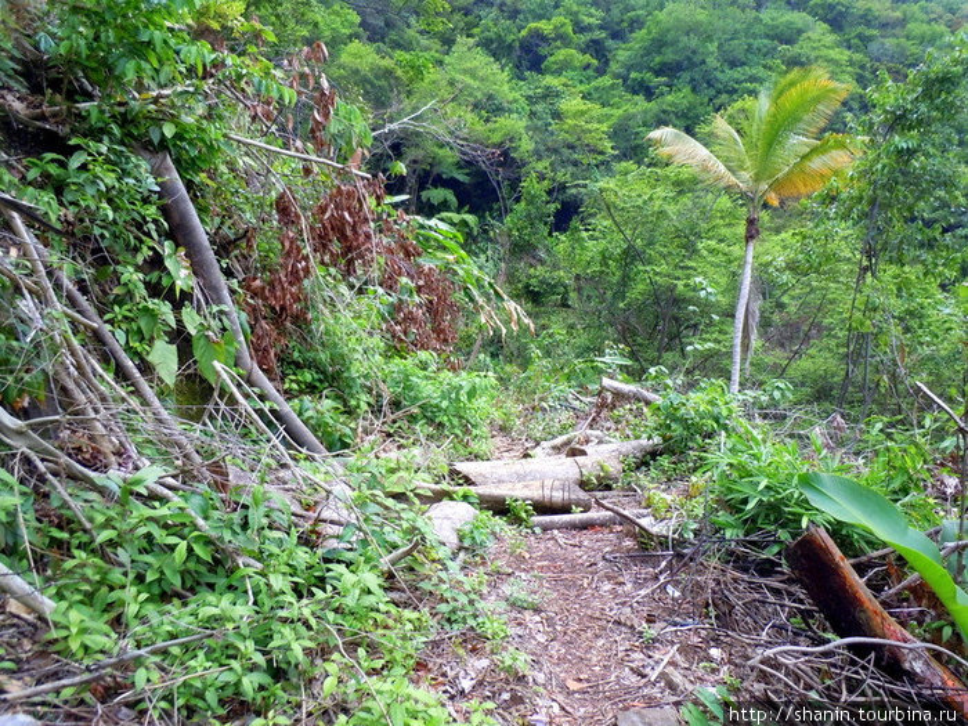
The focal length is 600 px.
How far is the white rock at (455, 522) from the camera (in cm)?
347.9
